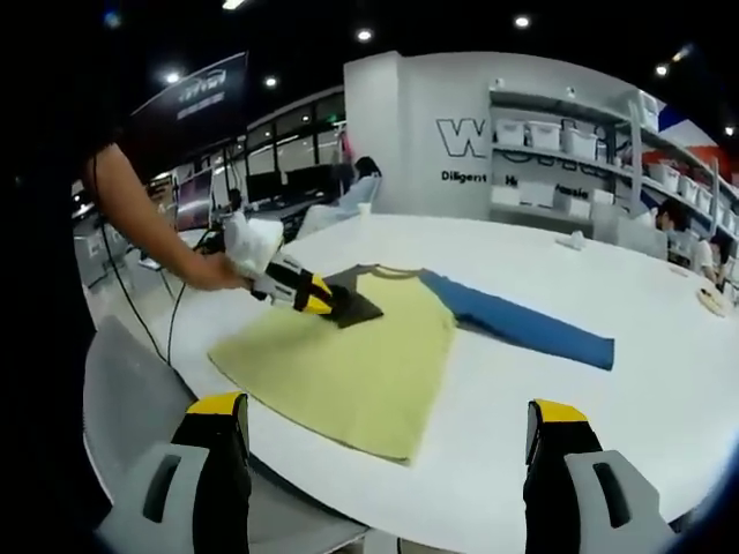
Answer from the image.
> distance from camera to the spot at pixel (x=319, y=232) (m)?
1.016 m
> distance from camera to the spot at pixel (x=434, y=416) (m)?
0.242 m
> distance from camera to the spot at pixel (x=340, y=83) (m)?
2.655 m
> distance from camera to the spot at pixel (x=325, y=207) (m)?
2.235 m
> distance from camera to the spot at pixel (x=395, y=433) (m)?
0.225 m
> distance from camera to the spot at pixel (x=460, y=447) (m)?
0.203 m
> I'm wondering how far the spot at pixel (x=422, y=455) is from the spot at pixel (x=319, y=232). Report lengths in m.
0.965 m
